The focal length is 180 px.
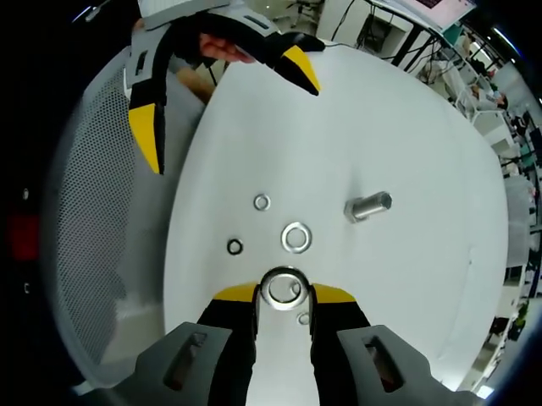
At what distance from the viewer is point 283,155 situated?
0.719 feet

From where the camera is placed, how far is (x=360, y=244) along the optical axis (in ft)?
0.675

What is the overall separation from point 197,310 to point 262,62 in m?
0.278

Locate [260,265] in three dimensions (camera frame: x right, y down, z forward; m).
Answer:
(-0.019, 0.066, 0.195)

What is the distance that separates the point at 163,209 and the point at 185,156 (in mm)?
80

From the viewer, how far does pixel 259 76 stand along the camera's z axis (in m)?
0.244

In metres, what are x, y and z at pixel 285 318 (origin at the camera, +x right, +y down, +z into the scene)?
(0.010, 0.134, 0.186)

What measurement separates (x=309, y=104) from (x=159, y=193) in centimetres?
24.7

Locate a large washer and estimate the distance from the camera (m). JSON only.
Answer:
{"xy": [282, 272], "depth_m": 0.126}

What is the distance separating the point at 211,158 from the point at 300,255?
0.531 feet

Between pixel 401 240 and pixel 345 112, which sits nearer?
pixel 401 240

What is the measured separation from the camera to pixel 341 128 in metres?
0.232

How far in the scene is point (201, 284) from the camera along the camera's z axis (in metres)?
0.187

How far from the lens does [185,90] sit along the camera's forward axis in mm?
189

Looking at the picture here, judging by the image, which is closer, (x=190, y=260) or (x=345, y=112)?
(x=190, y=260)

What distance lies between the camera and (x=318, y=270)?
0.198 metres

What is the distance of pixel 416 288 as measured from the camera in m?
0.199

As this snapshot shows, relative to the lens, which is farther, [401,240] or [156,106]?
[401,240]
